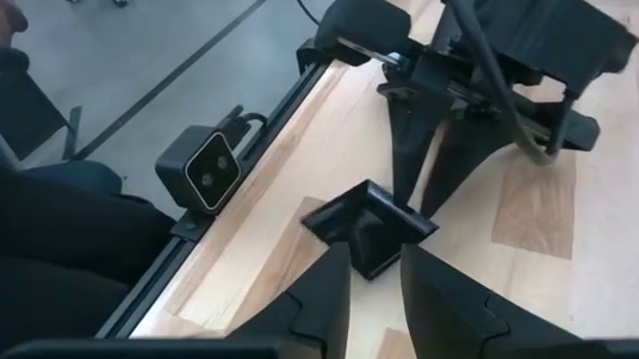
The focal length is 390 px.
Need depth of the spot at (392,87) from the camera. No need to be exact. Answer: 0.24 meters.
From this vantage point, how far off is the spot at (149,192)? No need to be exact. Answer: 1.57 meters.
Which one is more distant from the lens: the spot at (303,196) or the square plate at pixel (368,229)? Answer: The spot at (303,196).
